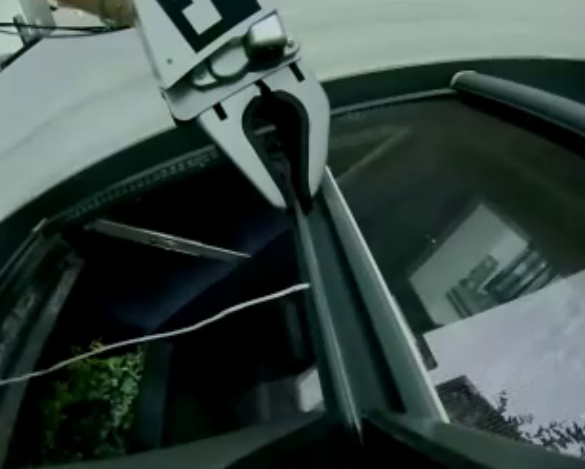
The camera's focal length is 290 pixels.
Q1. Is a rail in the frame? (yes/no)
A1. Yes.

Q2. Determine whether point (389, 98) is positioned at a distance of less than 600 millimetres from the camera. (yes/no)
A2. Yes.

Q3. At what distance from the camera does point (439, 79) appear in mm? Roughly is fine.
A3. 427 millimetres.

